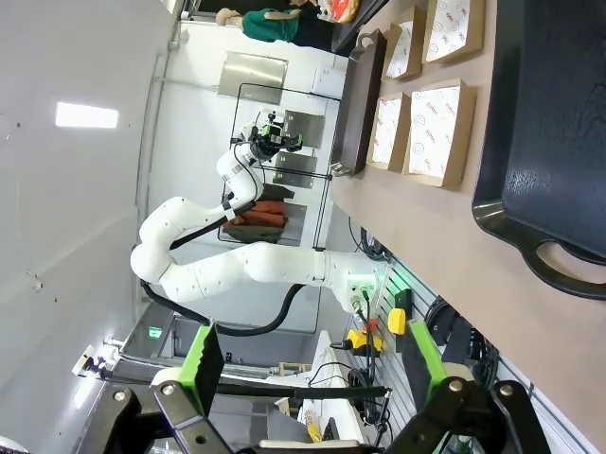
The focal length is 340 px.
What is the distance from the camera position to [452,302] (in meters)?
0.41

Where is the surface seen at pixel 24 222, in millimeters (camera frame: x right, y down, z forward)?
(-1966, -81, 1844)

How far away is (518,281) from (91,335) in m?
3.71

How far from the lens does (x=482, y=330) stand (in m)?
0.34

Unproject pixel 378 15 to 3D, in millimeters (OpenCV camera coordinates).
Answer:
(210, -617, 816)

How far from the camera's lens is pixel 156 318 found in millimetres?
4301

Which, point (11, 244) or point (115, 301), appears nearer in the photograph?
point (11, 244)

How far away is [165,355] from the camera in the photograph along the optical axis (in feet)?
12.85

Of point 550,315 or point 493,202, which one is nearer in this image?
point 550,315

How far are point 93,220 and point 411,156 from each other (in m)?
3.25

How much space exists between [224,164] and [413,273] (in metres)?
0.65

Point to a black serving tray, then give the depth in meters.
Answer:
(549, 123), 0.252 meters

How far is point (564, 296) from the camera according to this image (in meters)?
0.23

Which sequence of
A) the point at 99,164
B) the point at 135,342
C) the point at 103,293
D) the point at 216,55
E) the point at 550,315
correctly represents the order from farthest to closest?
the point at 216,55 > the point at 135,342 > the point at 103,293 > the point at 99,164 > the point at 550,315

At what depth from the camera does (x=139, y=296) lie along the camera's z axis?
13.967ft

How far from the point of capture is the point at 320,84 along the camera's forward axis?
163.13 inches

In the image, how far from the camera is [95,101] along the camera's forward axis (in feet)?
8.37

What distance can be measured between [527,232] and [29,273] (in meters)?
2.80
